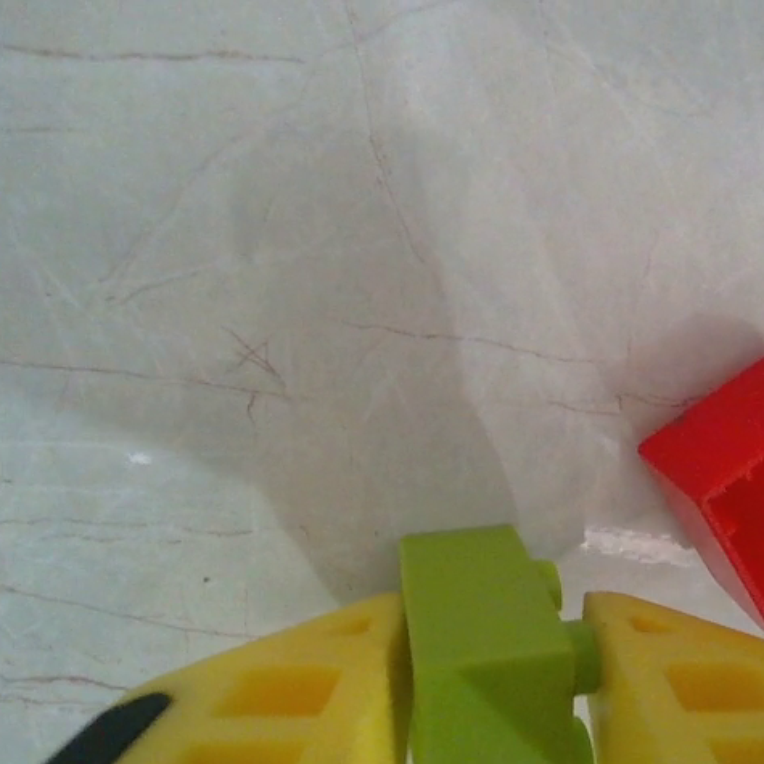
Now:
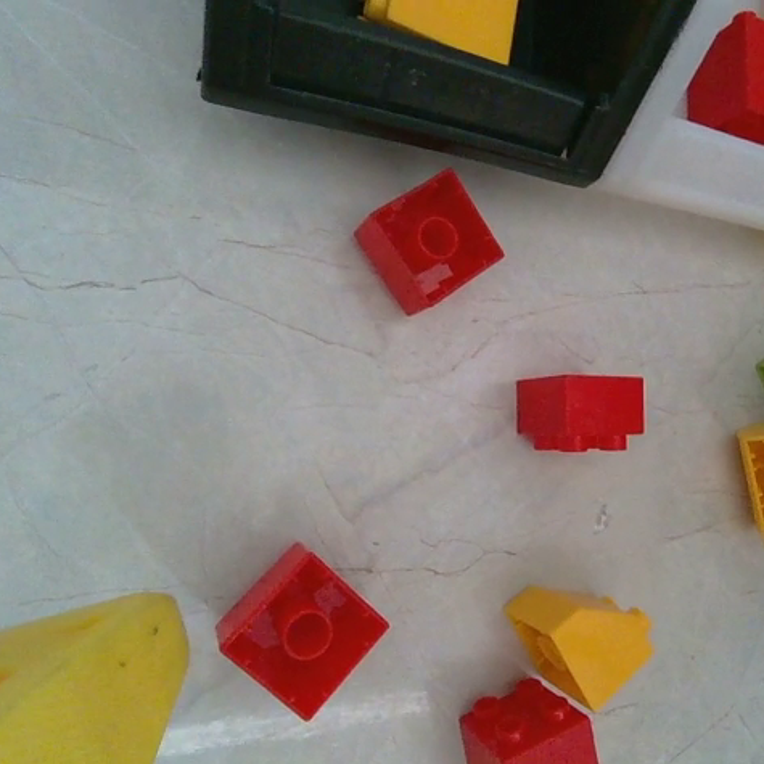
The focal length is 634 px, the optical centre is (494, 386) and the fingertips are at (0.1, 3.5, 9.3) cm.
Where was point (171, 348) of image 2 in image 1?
out of view
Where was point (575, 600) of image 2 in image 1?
out of view
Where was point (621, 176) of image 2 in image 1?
out of view
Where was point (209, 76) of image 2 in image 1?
out of view
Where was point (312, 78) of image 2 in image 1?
out of view
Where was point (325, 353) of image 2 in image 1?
out of view
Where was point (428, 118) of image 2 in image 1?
out of view
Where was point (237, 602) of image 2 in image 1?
[681, 414]
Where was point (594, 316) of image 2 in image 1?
out of view
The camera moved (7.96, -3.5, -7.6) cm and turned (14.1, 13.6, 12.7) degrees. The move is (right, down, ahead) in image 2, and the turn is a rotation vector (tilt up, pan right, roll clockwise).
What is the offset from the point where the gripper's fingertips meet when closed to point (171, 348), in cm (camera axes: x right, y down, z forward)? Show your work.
Match in image 1: out of view, so can't triangulate
Depth by eye ≈ 17.5 cm
Right of the camera = (x - centre x) * depth / focal length = (171 - 494) * 17.5 / 634 = -8.9 cm
Down from the camera = (y - centre y) * depth / focal length = (348 - 386) * 17.5 / 634 = -1.0 cm
Offset = (right, down, depth) - fingertips = (-8.9, -1.0, 17.5) - (0.1, 3.5, 9.3) = (-9.0, -4.5, 8.2) cm
Is that point where the fingertips would close? no
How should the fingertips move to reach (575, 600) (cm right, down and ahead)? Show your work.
Match in image 1: out of view, so can't triangulate
Depth by eye ≈ 20.6 cm
Right of the camera = (x - centre x) * depth / focal length = (575 - 494) * 20.6 / 634 = 2.6 cm
Down from the camera = (y - centre y) * depth / focal length = (600 - 386) * 20.6 / 634 = 7.0 cm
Offset = (right, down, depth) - fingertips = (2.6, 7.0, 20.6) - (0.1, 3.5, 9.3) = (2.5, 3.5, 11.3) cm
Is that point where the fingertips would close? no
